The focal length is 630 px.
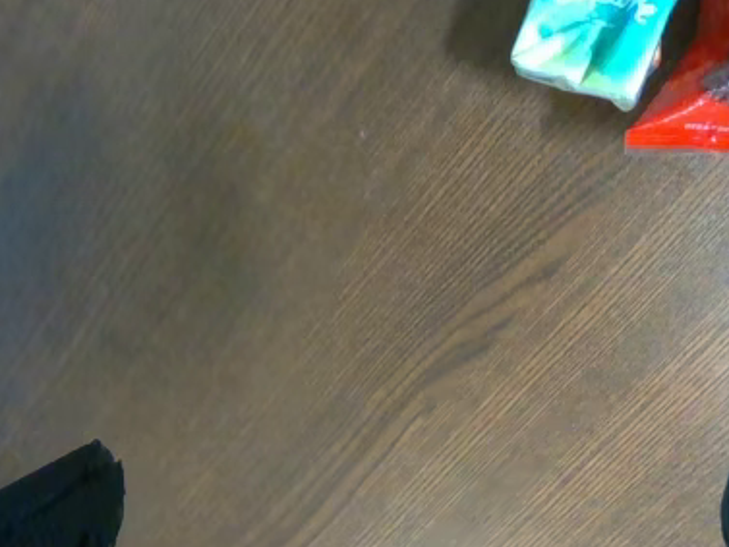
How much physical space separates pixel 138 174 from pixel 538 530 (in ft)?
0.934

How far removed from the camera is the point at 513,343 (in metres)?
0.305

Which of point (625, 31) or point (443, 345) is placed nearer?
point (625, 31)

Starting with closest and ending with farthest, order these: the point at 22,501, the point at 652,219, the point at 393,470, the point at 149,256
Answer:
the point at 22,501 < the point at 652,219 < the point at 393,470 < the point at 149,256

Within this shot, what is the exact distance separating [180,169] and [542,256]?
19.8 centimetres

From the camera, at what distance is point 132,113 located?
1.159ft

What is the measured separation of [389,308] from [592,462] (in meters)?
0.126

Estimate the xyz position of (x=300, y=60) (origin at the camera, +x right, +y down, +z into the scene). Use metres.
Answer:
(-0.032, -0.109, 0.320)

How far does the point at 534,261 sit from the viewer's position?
0.297m

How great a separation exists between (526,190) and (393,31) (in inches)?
4.00

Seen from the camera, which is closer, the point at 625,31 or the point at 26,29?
the point at 625,31

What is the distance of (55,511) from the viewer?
0.274 feet

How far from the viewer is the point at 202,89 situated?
339 mm

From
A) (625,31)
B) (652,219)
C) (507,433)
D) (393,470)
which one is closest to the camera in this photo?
(625,31)

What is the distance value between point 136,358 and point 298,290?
0.110 meters

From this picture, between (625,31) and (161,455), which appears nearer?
(625,31)

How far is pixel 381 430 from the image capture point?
1.089 ft

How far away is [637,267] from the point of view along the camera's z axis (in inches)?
11.14

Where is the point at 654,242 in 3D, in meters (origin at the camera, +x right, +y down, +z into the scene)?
(0.134, -0.014, 0.279)

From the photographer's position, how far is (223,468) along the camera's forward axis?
36.5 cm

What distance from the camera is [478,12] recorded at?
0.290m

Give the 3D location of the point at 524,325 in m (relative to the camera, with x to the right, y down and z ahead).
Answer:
(0.079, 0.025, 0.302)

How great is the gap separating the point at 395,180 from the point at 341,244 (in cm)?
4.3
